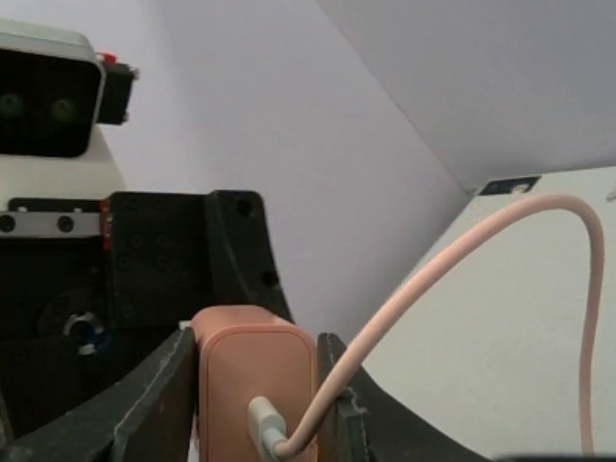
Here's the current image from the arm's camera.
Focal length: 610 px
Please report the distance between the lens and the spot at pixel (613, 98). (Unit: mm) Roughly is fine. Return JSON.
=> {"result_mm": 704}
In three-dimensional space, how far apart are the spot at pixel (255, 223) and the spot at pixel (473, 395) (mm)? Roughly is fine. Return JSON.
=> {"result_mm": 457}
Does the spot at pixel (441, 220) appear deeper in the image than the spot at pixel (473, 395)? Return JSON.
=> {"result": true}
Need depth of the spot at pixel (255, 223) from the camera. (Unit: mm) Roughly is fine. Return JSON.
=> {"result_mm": 243}
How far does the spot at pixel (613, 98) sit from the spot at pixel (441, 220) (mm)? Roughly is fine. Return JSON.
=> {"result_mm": 354}
